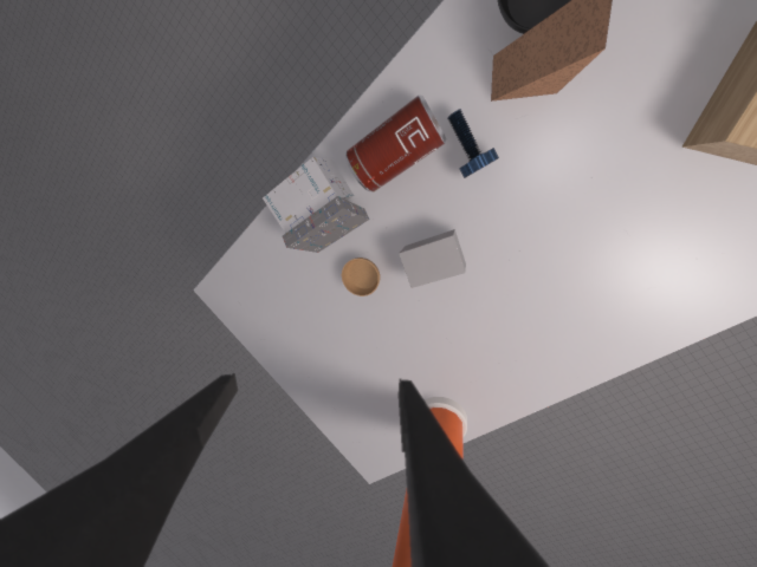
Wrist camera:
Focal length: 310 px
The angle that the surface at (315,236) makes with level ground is 68 degrees.
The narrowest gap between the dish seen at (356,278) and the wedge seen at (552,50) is 0.270 m.
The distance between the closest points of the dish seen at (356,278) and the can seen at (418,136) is 0.104 m.
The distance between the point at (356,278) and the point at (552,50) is 0.373 m.
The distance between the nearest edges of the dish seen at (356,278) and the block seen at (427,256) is 0.051 m.
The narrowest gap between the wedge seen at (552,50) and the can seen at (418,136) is 0.068 m.
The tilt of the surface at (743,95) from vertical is 0 degrees.
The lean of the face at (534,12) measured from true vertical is 90 degrees.
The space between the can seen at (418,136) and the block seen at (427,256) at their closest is 0.092 m.
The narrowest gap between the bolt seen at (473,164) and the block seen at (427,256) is 0.071 m.
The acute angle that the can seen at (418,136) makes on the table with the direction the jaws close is 34 degrees.
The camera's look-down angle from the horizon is 66 degrees.
